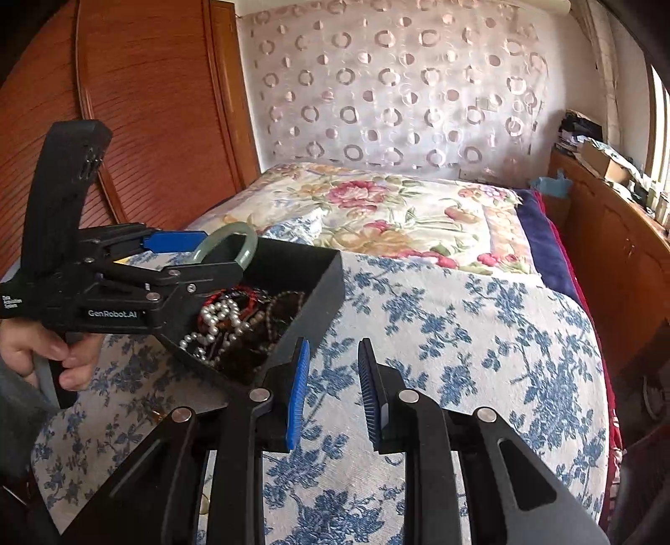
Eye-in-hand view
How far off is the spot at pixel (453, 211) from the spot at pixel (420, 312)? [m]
0.863 meters

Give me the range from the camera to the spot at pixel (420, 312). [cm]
21.9 centimeters

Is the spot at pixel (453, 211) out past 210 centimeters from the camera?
no

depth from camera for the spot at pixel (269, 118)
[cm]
185.6 centimeters

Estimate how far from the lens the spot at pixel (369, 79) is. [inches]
56.4 inches

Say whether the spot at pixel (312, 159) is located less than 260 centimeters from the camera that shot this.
yes

